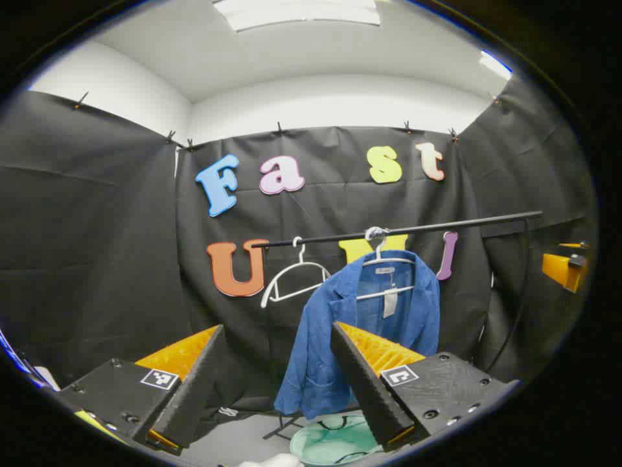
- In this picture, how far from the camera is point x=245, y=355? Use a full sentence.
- From where the picture was taken, point x=245, y=355 is about 84.3 cm away.
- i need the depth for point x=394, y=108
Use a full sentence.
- Point x=394, y=108 appears at a camera distance of 133.9 cm.
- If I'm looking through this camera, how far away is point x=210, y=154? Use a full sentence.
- In camera coordinates, point x=210, y=154 has a depth of 97.1 cm.
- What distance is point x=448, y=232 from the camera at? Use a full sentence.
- Relative to the camera, point x=448, y=232 sits at a depth of 92.5 cm.
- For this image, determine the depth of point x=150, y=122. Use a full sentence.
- The distance from the camera to point x=150, y=122 is 104.5 cm.
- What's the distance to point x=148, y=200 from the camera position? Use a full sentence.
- From the lens, point x=148, y=200 is about 70.5 cm away.
